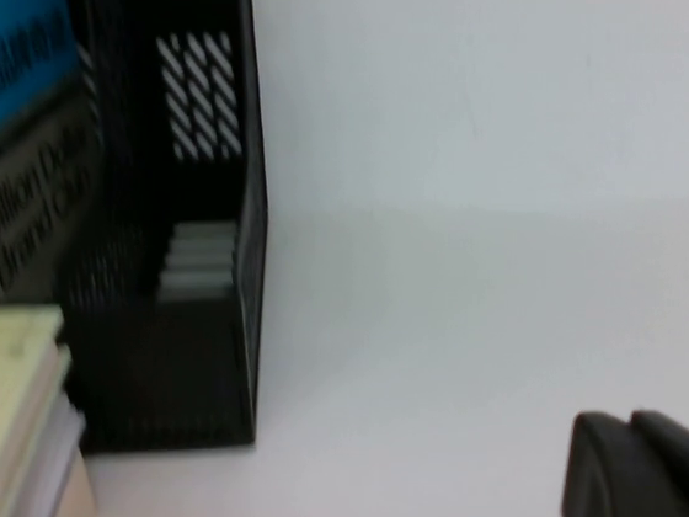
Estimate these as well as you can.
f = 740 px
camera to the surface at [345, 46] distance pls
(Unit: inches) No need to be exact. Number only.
21
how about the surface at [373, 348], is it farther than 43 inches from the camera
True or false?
False.
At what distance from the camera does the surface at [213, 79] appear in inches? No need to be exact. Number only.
21
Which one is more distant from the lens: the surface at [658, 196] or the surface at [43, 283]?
surface at [658, 196]
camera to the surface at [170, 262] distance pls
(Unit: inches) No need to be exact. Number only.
21
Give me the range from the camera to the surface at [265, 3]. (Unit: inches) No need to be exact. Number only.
20
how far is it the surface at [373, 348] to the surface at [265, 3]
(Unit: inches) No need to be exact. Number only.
10
